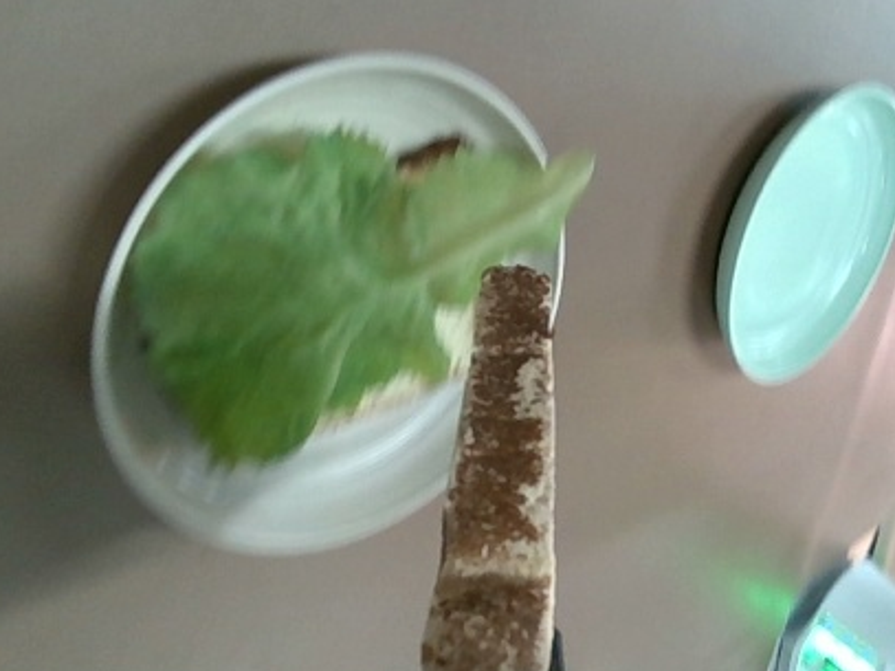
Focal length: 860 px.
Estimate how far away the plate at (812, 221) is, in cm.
53.8
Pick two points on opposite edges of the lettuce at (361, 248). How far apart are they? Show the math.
Actual span ≈ 16.5 cm
Edge pixels: (145, 349), (538, 166)
Span in pixels = √((538 - 145)² + (349 - 166)²) = 434 px
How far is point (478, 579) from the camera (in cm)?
13.1
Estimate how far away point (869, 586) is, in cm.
93.7
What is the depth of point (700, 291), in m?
0.532
